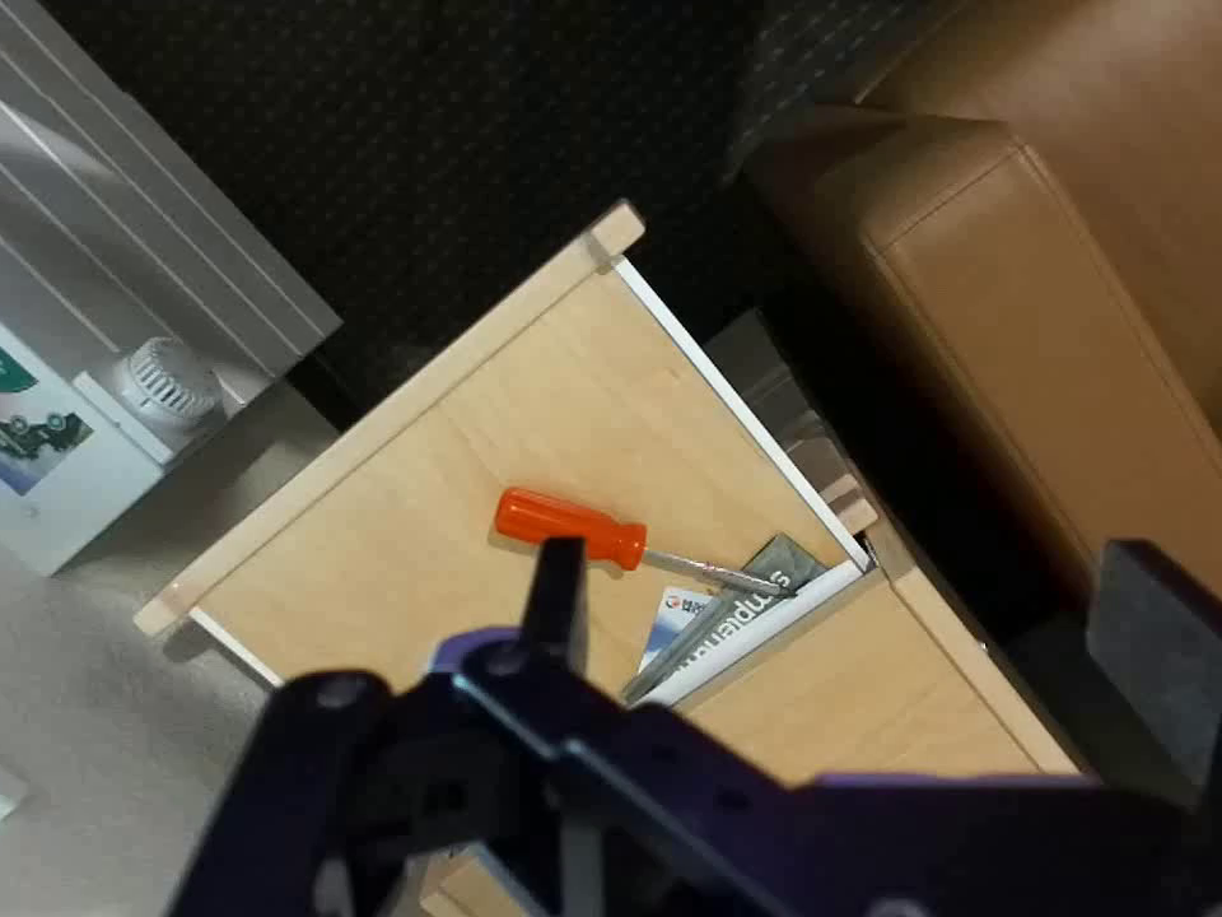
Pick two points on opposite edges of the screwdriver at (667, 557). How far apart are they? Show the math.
True size: about 18.5 cm
Edge pixels: (497, 507), (787, 592)
Apparent size = sqrt((787 - 497)^2 + (592 - 507)^2) = 302 px
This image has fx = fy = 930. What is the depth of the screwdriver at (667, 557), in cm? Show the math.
Distance from the camera = focal length * true size / apparent size = 930 * 18.5 / 302 = 57.0 cm
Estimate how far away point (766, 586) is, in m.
0.575
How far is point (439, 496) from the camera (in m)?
0.554
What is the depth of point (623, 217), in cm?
47.9
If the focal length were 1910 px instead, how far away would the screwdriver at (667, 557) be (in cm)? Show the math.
Distance from the camera = focal length * true size / apparent size = 1910 * 18.5 / 302 = 117.0 cm
